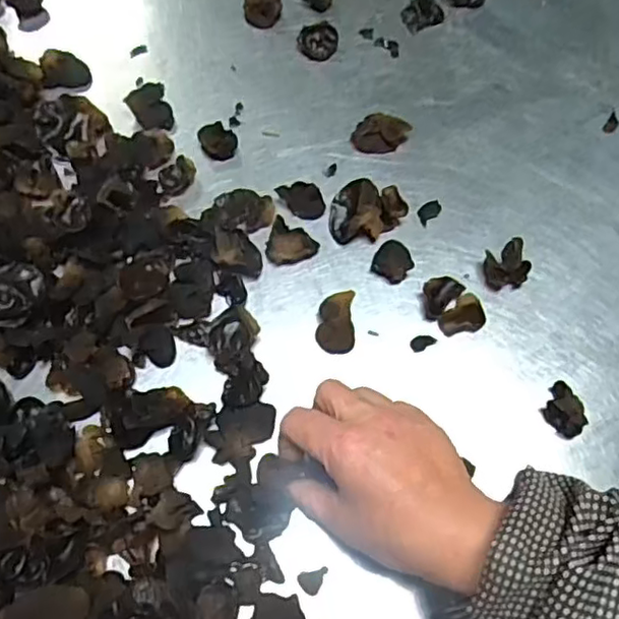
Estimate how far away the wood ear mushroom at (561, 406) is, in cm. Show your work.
Edge pixels: (548, 389), (585, 427)
Real size ≈ 3.5 cm
Apparent size = √((585 - 548)² + (427 - 389)²) = 53 px
Focal length ≈ 650 px
Distance = focal length · real size / apparent size = 650 · 3.5 / 53 = 42.9 cm
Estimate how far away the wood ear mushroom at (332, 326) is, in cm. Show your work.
Edge pixels: (335, 293), (334, 354)
Real size ≈ 4.2 cm
Apparent size = √((335 - 334)² + (354 - 293)²) = 61 px
Distance = focal length · real size / apparent size = 650 · 4.2 / 61 = 44.8 cm
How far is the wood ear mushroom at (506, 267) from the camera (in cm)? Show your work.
Edge pixels: (514, 236), (514, 289)
Real size ≈ 3.7 cm
Apparent size = 289 - 236 = 53 px
Distance = focal length · real size / apparent size = 650 · 3.7 / 53 = 45.4 cm
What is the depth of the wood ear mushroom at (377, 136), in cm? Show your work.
Edge pixels: (351, 133), (410, 133)
Real size ≈ 4.5 cm
Apparent size = 410 - 351 = 59 px
Distance = focal length · real size / apparent size = 650 · 4.5 / 59 = 49.6 cm
